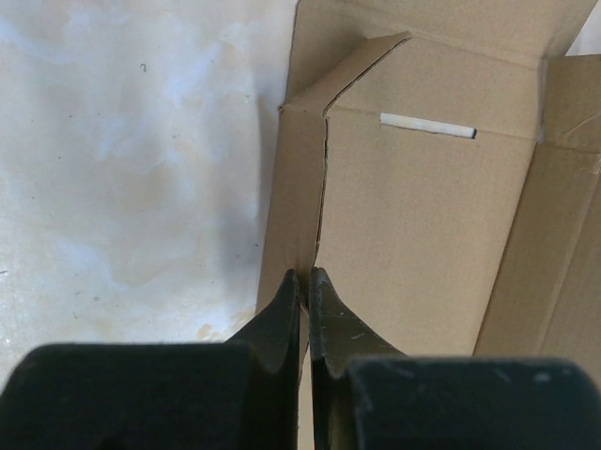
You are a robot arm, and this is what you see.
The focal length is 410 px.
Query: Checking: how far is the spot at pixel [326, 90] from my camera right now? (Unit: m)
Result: Roughly 0.141 m from the viewpoint.
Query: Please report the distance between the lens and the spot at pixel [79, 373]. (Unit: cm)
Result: Around 3.3 cm.
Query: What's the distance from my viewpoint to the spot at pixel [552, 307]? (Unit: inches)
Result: Its depth is about 8.3 in.
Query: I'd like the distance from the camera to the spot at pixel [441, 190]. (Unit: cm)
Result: That's 19.0 cm.
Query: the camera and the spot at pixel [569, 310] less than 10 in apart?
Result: Yep.
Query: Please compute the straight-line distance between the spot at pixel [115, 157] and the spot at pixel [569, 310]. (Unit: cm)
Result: It's about 22.3 cm.
